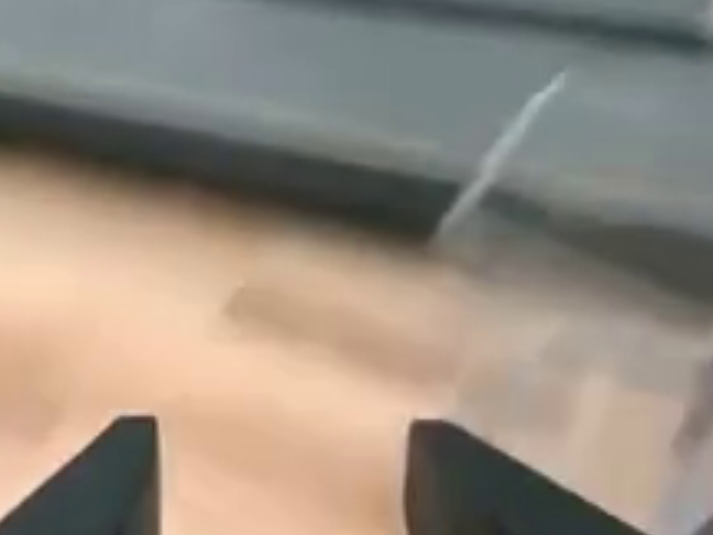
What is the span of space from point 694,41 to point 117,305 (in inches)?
65.42

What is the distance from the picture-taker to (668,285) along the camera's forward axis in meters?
0.305

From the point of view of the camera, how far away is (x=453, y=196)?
330mm

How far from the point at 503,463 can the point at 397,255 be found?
0.787 ft

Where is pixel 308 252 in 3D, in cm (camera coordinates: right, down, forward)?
(-1.6, -0.5, 33.7)

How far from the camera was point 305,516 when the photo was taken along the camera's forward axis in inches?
10.66

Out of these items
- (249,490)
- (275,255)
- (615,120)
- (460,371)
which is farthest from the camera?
(615,120)

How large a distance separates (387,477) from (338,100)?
5.038 feet

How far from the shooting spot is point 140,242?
34.3 cm

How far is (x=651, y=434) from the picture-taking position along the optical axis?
283 mm

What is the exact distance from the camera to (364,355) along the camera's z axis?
0.307 m

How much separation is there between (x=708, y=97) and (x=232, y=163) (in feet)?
4.927

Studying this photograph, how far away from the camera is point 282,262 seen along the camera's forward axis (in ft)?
1.095

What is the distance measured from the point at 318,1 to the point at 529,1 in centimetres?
37.2

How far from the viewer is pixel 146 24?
1971 millimetres

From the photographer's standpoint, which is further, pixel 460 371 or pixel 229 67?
pixel 229 67

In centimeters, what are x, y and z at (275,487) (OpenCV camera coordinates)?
(-2.2, 5.7, 27.6)

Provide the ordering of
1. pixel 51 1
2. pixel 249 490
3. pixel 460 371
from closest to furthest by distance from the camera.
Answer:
pixel 249 490 < pixel 460 371 < pixel 51 1

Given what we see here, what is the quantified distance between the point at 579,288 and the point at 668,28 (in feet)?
5.407

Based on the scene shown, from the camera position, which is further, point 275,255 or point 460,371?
point 275,255

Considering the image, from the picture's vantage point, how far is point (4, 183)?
368 millimetres

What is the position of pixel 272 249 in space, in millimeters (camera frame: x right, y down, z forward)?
(-28, -6, 339)
